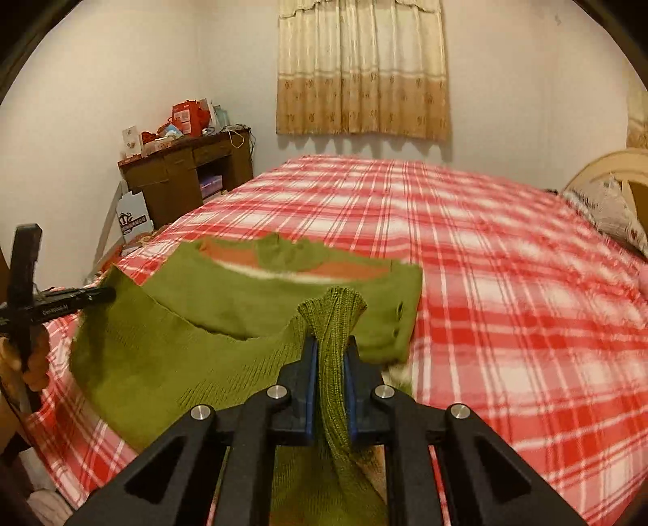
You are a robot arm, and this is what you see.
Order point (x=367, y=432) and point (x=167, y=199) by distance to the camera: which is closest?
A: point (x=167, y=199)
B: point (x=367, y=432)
B
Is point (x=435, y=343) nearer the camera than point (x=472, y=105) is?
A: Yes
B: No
A
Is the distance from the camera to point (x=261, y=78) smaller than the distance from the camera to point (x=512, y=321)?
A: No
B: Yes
A
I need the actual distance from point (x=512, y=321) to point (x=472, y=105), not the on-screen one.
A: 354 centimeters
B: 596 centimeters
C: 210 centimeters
C
